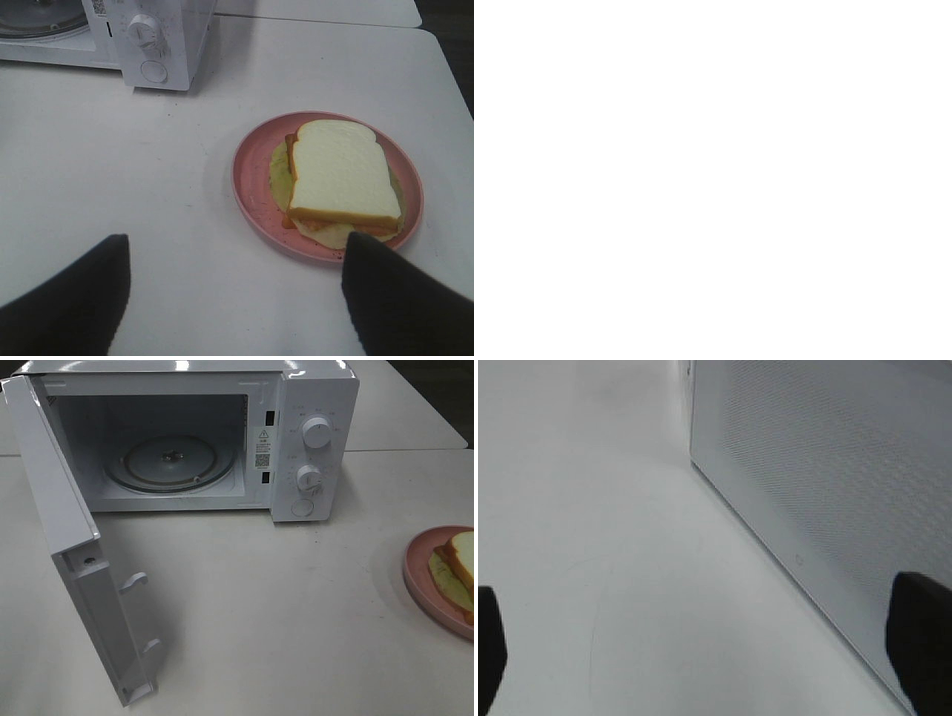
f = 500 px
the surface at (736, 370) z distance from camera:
0.400 m
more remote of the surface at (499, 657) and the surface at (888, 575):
the surface at (888, 575)
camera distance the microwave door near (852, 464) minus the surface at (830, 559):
-0.061 m
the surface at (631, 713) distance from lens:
0.370 m
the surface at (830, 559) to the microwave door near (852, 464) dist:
0.087 m
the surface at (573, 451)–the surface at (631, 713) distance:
0.299 m
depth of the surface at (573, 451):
0.547 m
